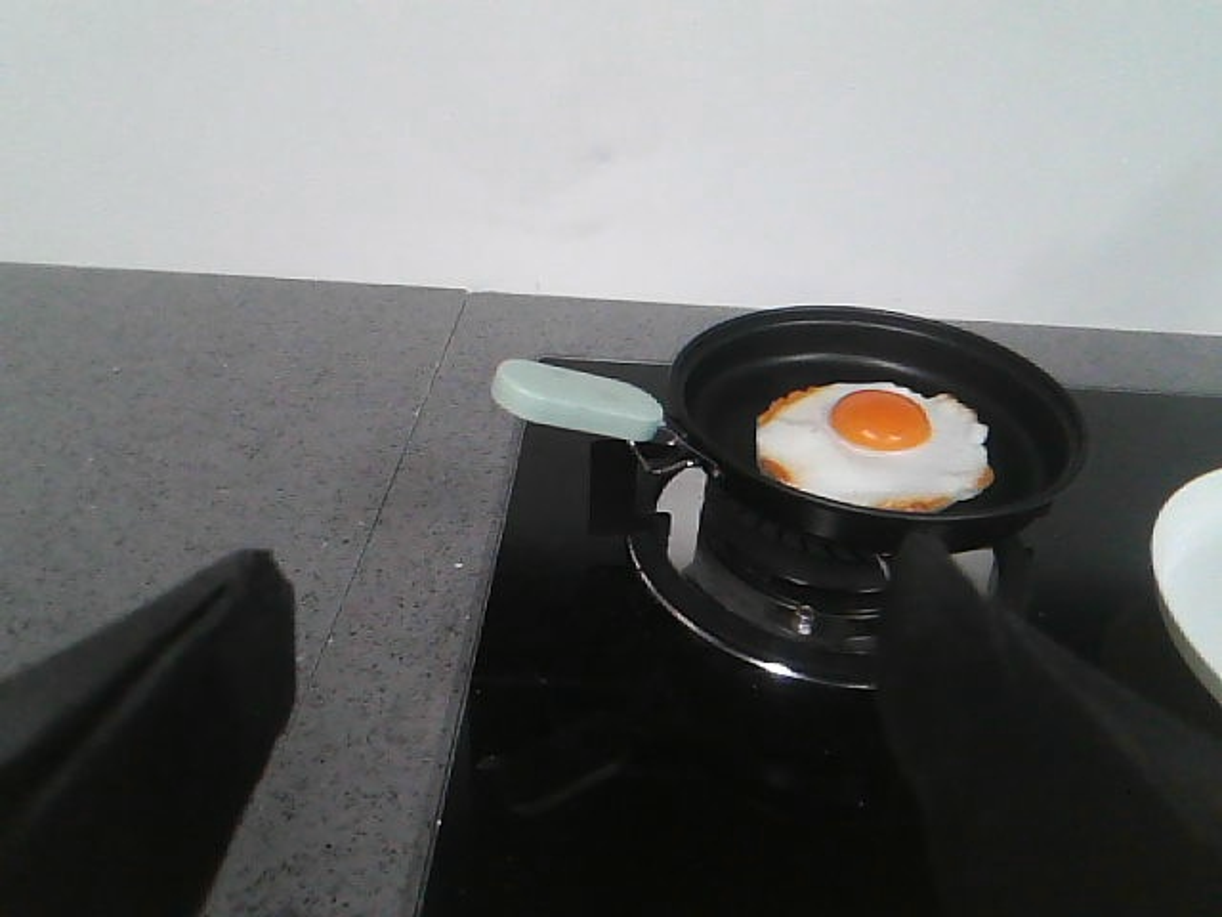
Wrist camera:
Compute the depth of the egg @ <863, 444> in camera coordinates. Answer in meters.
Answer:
0.378 meters or so.
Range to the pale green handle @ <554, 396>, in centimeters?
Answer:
It's roughly 32.2 centimeters from the lens.
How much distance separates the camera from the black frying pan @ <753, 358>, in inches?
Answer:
17.7 inches or so.
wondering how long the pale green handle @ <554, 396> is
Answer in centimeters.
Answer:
It measures roughly 6.3 centimeters.
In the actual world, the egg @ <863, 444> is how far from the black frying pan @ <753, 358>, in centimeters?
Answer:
Somewhere around 8.9 centimeters.
